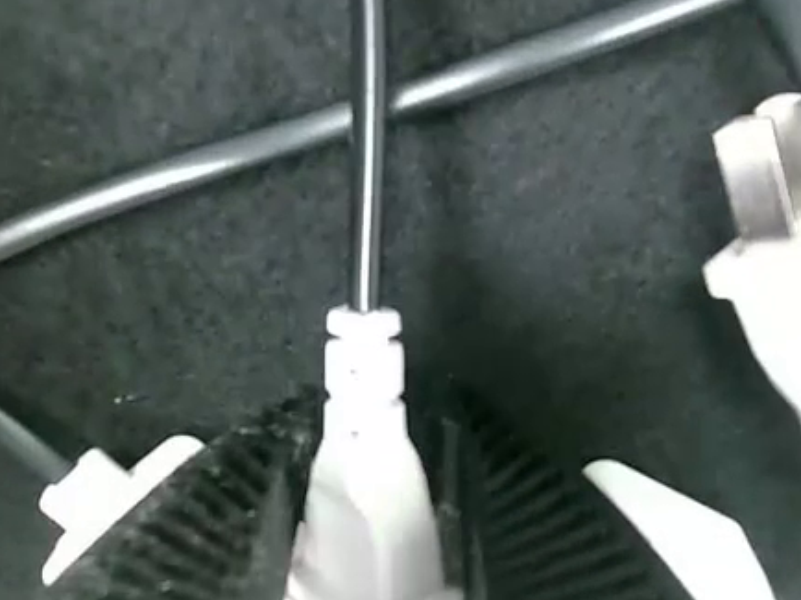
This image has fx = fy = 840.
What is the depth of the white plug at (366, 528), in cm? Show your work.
Actual span: about 1.9 cm
Edges: (298, 543), (432, 514)
Span in pixels = sqrt((432 - 298)^2 + (543 - 514)^2) = 137 px
Distance = focal length * actual span / span in pixels = 840 * 1.9 / 137 = 11.6 cm
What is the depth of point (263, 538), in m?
0.098
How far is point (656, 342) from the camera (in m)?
0.119
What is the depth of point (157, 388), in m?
0.125
